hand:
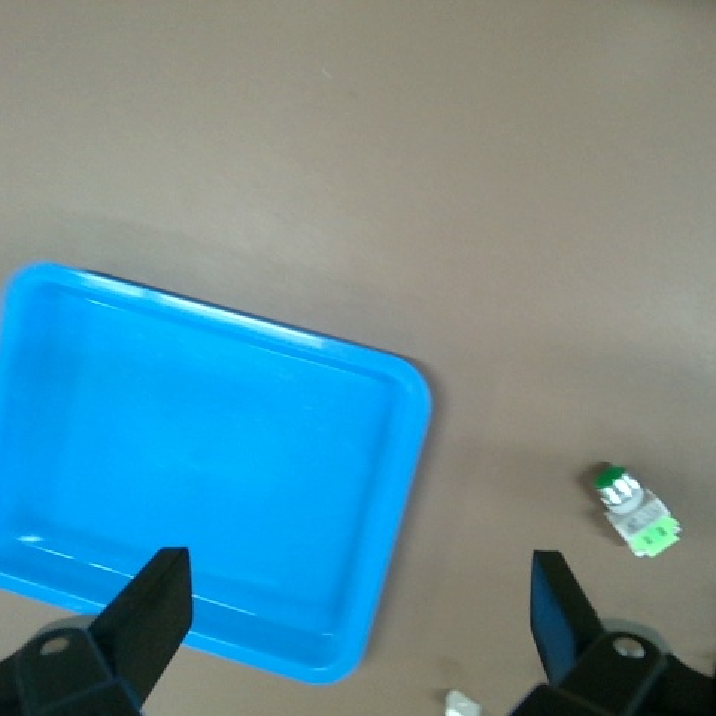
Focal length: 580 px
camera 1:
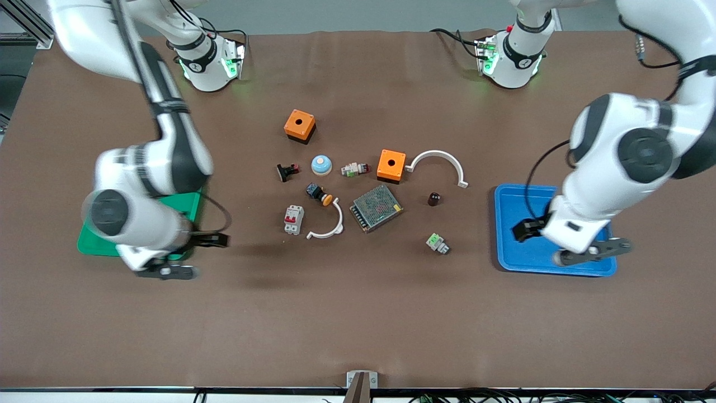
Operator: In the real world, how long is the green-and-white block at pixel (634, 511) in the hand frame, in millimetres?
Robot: 67
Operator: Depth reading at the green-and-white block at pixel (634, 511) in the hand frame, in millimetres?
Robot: 410
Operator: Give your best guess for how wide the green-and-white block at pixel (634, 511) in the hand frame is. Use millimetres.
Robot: 36
